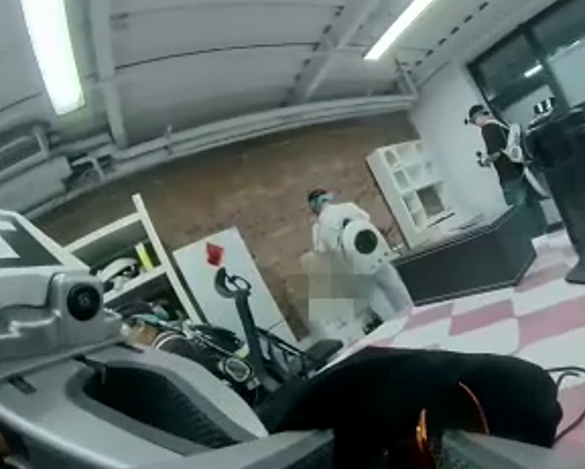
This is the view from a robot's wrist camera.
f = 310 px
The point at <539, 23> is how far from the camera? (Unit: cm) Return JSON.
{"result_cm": 254}
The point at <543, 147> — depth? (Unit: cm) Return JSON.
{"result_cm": 28}
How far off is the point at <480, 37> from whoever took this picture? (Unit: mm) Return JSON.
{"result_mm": 3065}
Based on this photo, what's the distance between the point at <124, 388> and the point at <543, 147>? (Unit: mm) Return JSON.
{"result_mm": 432}
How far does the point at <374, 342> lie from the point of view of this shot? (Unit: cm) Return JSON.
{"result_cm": 45}
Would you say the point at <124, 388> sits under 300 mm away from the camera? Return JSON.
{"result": true}
